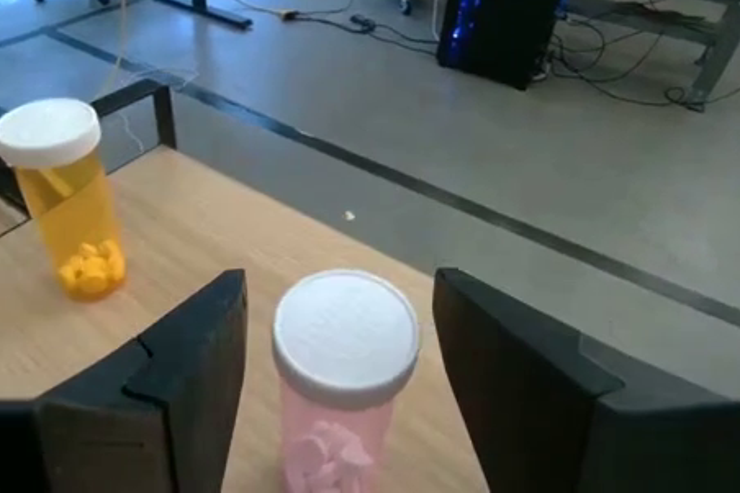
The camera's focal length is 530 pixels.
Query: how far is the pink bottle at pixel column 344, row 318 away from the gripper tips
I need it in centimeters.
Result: 1.6 centimeters
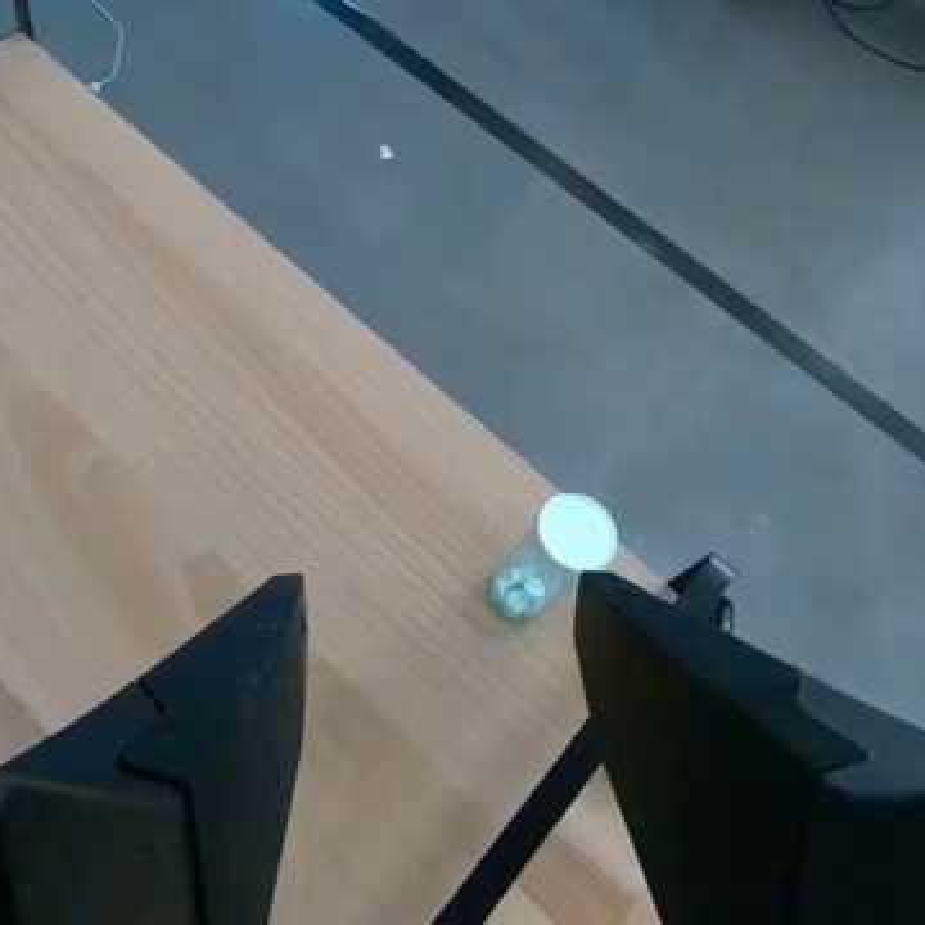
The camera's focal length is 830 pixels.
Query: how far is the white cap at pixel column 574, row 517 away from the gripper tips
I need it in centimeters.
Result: 15.9 centimeters
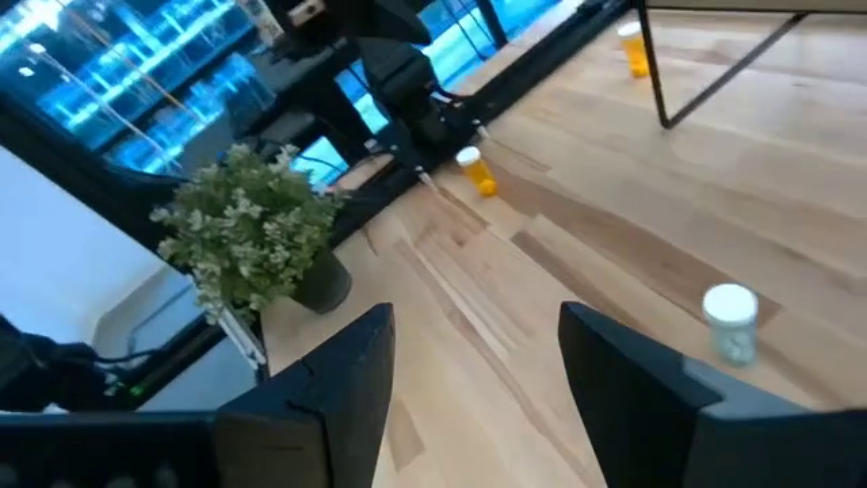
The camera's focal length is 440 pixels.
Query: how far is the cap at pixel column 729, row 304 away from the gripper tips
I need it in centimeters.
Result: 21.7 centimeters
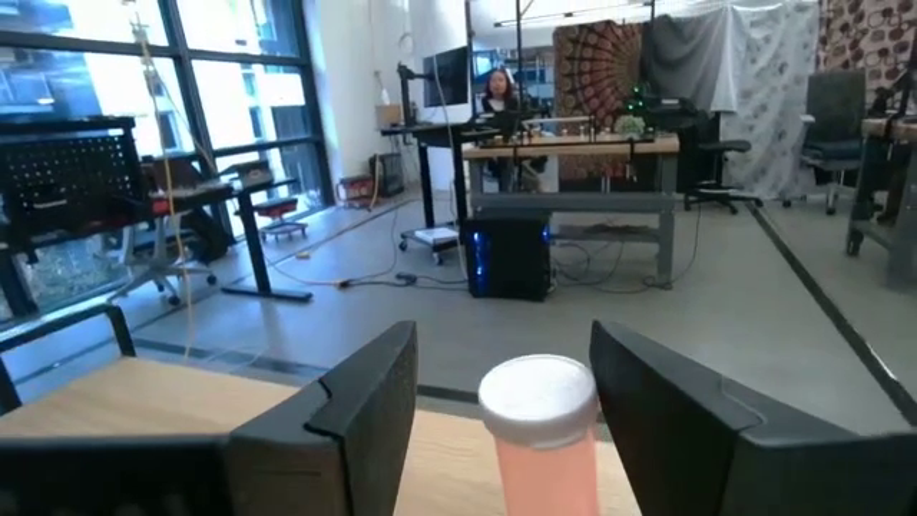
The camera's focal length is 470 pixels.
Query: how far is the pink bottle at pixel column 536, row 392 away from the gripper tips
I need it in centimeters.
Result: 1.4 centimeters
